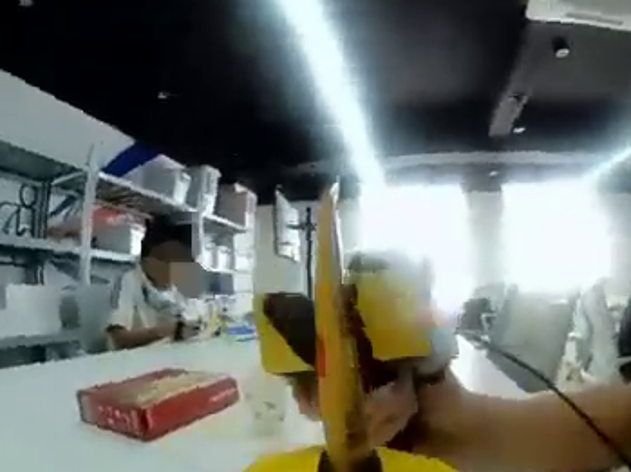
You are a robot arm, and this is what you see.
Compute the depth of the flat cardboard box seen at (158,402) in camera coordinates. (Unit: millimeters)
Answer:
Around 459mm
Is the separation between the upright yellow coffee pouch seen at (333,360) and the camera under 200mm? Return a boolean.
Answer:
True
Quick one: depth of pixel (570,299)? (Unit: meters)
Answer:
Around 0.918m
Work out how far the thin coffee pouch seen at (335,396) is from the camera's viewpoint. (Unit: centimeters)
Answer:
Around 10.0cm
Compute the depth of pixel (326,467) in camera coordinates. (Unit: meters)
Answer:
Around 0.096m
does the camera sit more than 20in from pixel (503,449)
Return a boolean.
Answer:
False
